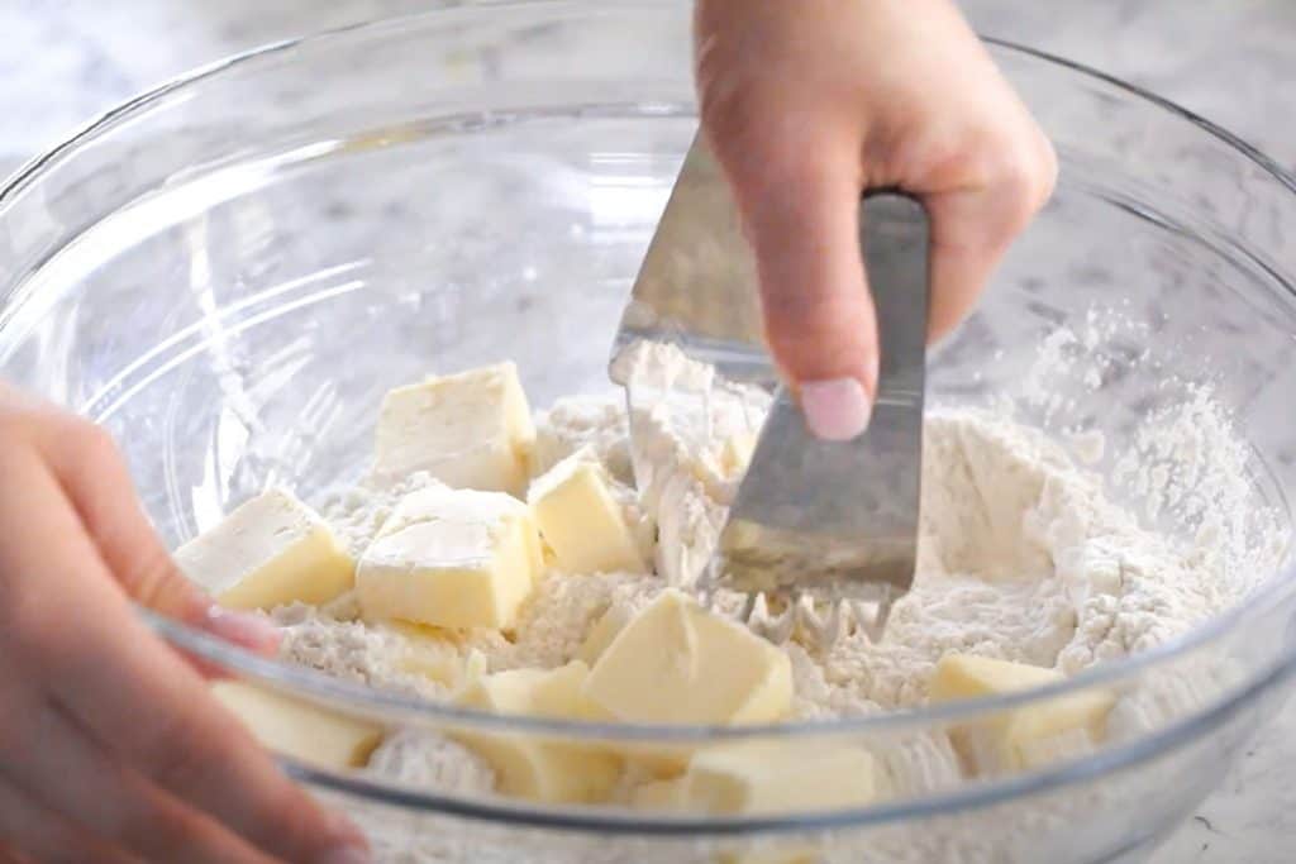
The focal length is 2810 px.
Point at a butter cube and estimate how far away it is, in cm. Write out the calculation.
Pixel: (689, 668)
Edges: (598, 663), (790, 677)
Size in pixels = sqrt((790 - 598)^2 + (677 - 663)^2) = 193 px
Real size: about 3.6 cm
Depth = focal length * real size / size in pixels = 2810 * 3.6 / 193 = 52.4 cm
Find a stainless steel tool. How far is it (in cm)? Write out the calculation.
Pixel: (796, 478)
Edges: (699, 137), (870, 634)
Size in pixels = sqrt((870 - 699)^2 + (634 - 137)^2) = 526 px
Real size: about 10.6 cm
Depth = focal length * real size / size in pixels = 2810 * 10.6 / 526 = 56.6 cm
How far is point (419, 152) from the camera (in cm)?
69.5
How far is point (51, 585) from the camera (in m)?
0.498
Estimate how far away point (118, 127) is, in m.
0.643
